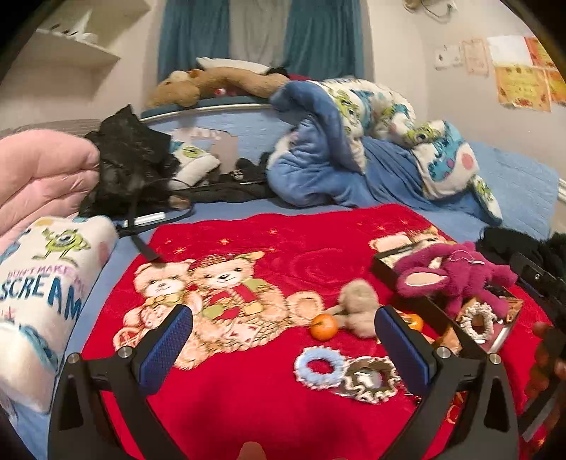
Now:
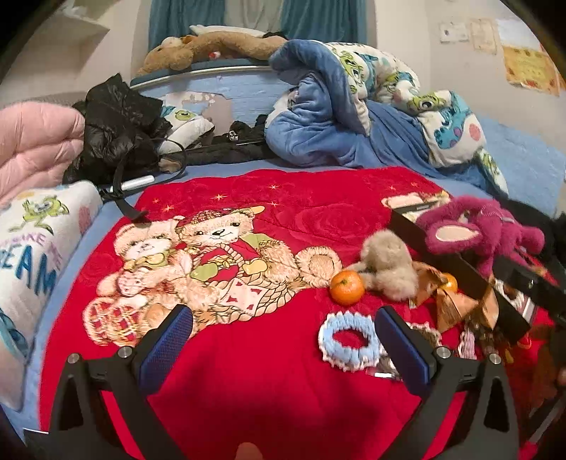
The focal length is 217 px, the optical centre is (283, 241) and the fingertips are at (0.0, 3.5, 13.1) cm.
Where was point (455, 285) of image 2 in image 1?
[421, 324]
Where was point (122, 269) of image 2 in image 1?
[144, 305]
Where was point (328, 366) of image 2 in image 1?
[300, 385]
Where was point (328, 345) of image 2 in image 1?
[302, 370]
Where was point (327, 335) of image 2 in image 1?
[303, 363]
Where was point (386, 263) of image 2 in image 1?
[356, 309]
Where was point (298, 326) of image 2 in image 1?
[282, 355]
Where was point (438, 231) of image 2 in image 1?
[408, 278]
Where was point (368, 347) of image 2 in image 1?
[332, 373]
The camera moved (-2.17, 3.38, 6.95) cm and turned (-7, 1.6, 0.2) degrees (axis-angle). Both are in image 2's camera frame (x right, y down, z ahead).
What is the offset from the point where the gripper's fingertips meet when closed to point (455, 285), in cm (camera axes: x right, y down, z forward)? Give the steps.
In image 1: (421, 324)
Lens distortion: too large to triangulate
Estimated depth ≈ 20.6 cm
Right of the camera ≈ 21.9 cm
Down from the camera ≈ 5.5 cm
Offset = (right, down, depth) - fingertips = (21.9, 5.5, 20.6) - (0.0, 3.5, 13.1) = (21.9, 2.0, 7.5) cm
Is that point where the fingertips would close? no
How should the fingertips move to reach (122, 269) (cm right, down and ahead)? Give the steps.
In image 1: (144, 305)
Lens distortion: too large to triangulate
Estimated depth ≈ 24.7 cm
Right of the camera ≈ -23.2 cm
Down from the camera ≈ 4.1 cm
Offset = (right, down, depth) - fingertips = (-23.2, 4.1, 24.7) - (0.0, 3.5, 13.1) = (-23.2, 0.6, 11.6) cm
Is that point where the fingertips would close? no
